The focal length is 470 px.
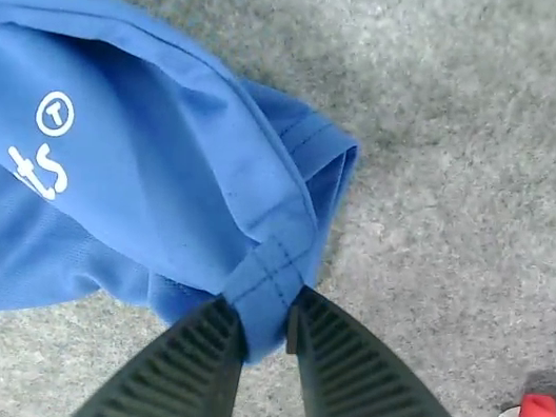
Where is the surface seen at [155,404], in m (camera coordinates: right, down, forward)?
(-0.022, 0.035, 0.086)

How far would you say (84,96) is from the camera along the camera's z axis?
14.8cm

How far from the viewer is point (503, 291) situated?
0.661 ft

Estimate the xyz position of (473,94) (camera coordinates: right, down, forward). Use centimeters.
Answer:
(7.2, -4.2, 17.2)

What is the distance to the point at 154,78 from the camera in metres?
0.152

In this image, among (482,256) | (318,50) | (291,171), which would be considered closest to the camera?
(291,171)

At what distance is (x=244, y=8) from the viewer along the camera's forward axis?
16.6 centimetres

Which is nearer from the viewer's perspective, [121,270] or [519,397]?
[121,270]

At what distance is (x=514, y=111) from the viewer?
17.4 centimetres

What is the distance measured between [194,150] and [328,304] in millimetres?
66

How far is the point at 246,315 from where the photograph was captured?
12.0cm

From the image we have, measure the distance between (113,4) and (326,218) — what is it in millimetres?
96

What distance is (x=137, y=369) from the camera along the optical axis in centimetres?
9.4

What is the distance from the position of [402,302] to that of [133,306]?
0.119m

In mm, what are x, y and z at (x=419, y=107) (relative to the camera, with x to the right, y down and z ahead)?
(53, -38, 175)

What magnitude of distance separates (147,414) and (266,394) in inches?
6.16

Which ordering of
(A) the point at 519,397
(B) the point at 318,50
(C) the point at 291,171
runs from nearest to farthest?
1. (C) the point at 291,171
2. (B) the point at 318,50
3. (A) the point at 519,397

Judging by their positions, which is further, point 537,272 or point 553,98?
point 537,272

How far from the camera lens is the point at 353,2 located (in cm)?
16.4

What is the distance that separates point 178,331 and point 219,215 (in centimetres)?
5.4

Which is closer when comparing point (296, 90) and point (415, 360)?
point (296, 90)

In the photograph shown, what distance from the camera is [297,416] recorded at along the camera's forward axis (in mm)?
233
